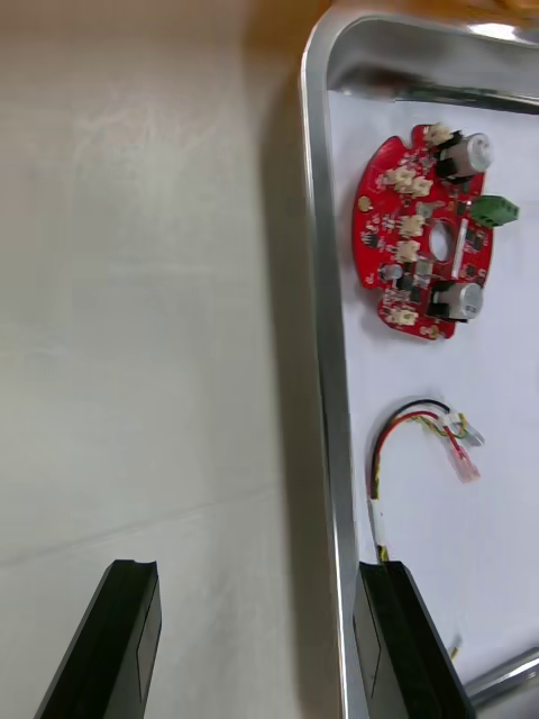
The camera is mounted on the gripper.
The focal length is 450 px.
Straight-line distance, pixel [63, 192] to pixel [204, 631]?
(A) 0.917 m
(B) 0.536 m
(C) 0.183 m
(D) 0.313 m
(C) 0.183 m
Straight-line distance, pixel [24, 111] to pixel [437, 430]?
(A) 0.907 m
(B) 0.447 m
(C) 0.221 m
(C) 0.221 m
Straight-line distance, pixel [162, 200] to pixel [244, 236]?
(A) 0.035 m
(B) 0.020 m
(A) 0.035 m
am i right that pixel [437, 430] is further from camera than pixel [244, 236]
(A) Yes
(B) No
(A) Yes
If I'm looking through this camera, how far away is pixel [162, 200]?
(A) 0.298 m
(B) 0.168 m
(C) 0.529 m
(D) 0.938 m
(B) 0.168 m
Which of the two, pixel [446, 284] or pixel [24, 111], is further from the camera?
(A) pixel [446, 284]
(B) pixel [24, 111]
(A) pixel [446, 284]
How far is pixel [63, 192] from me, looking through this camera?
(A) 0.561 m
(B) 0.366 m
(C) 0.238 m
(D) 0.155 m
(D) 0.155 m
